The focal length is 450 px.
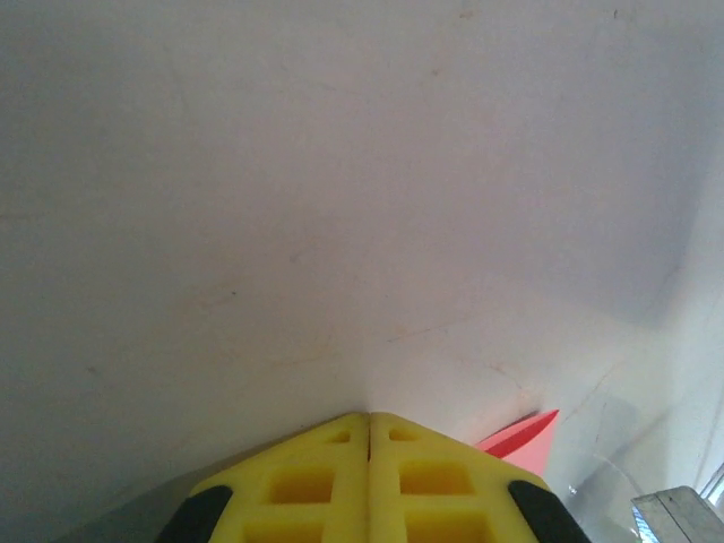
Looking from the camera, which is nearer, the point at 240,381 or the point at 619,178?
the point at 240,381

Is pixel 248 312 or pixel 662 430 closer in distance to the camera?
pixel 248 312

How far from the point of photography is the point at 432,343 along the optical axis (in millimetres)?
100

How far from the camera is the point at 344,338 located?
0.08 metres

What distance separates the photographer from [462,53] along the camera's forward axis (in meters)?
0.08

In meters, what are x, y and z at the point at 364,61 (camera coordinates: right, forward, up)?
(0.000, 0.069, 0.033)

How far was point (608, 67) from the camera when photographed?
11.3 cm

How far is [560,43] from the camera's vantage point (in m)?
0.10

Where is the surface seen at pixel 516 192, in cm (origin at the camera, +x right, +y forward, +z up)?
(3.6, 10.4, 1.8)

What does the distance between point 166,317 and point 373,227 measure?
1.47 inches

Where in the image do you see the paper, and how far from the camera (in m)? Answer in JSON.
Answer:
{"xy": [527, 434], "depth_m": 0.137}

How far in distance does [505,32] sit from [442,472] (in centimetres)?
8.2

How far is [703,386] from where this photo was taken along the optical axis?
0.31 metres

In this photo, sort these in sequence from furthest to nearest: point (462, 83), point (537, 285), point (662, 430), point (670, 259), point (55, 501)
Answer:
point (662, 430), point (670, 259), point (537, 285), point (462, 83), point (55, 501)

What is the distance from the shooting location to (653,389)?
228mm

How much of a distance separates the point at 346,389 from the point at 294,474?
20 millimetres

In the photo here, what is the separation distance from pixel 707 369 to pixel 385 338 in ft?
1.04

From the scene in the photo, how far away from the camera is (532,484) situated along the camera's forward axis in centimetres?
6.3
